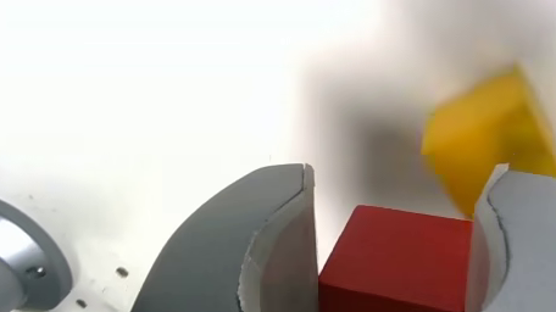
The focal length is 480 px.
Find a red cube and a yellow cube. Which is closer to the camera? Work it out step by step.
Red cube: pixel (393, 280), depth ≈ 12.7 cm
Yellow cube: pixel (487, 128), depth ≈ 16.6 cm
Comparison: 12.7 < 16.6
Answer: red cube
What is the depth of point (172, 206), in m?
0.285
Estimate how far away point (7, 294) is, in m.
0.324
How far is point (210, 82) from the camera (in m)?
0.231
